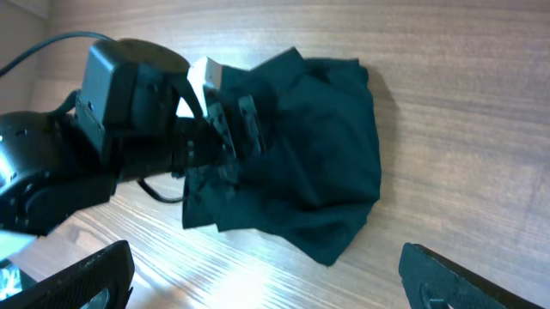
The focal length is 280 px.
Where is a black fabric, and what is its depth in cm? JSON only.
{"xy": [298, 192], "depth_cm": 38.5}
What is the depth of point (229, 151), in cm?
30.7
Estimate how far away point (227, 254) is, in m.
0.470
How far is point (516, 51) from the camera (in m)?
0.325
